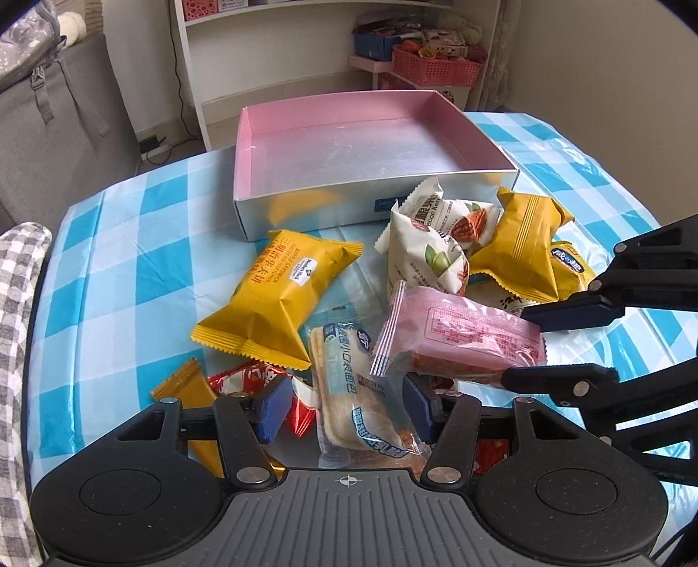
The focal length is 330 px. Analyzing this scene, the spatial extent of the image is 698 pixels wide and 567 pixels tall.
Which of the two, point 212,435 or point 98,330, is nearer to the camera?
point 212,435

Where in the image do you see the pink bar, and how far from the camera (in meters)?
[463, 336], 0.144 meters

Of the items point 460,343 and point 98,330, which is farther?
point 98,330

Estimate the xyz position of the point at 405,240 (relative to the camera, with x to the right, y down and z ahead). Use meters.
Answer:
(0.033, -0.036, 0.189)

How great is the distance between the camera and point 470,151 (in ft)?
1.062

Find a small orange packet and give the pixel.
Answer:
(183, 384)

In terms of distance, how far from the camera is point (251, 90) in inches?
39.81

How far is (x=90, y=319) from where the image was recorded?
0.213m

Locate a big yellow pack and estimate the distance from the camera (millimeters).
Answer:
(279,301), 182 millimeters

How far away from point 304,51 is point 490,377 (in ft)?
4.309

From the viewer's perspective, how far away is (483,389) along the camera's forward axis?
0.194m

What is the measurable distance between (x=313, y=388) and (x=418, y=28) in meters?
1.234

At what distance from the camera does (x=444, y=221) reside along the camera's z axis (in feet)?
0.711

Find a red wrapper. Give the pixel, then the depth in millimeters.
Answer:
[244,377], 180 millimeters

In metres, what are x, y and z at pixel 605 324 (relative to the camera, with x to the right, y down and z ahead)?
(0.125, 0.011, 0.123)

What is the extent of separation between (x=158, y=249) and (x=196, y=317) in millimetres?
91

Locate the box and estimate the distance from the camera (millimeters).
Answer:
(349, 144), 345 millimeters

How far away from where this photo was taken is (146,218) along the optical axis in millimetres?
277

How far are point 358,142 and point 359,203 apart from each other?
0.140 m

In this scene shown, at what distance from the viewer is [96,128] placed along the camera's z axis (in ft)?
1.480

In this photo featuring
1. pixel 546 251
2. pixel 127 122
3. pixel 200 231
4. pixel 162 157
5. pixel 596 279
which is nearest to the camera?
pixel 596 279

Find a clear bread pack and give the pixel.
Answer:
[349, 393]

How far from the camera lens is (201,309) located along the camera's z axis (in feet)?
0.739
